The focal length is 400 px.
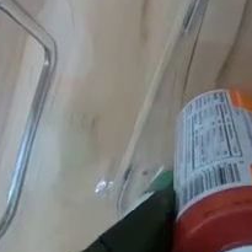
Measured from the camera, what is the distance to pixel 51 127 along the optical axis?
0.639 feet

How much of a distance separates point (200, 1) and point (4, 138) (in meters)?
0.115

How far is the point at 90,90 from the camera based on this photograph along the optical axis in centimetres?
18.1

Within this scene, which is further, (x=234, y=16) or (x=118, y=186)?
(x=118, y=186)

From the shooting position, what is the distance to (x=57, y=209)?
20.7 centimetres

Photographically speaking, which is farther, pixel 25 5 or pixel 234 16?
pixel 25 5

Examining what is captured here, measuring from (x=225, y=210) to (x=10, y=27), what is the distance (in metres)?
0.144

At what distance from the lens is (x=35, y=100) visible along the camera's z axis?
19.4 cm

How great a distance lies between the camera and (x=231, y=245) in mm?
72

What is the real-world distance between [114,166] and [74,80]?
0.042 meters

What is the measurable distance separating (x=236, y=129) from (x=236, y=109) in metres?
0.015

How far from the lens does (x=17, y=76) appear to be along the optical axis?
194mm

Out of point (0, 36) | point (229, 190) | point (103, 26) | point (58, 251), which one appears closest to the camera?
point (229, 190)

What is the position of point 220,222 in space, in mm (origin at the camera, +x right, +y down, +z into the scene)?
(18, 19, 75)

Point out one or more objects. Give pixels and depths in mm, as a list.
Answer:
- orange-labelled food coloring bottle (240, 204): 76 mm

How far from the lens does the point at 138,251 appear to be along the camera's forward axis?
7.0 centimetres

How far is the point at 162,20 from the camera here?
160 mm

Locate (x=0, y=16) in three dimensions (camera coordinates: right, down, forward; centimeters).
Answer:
(-5.3, -4.7, 18.9)
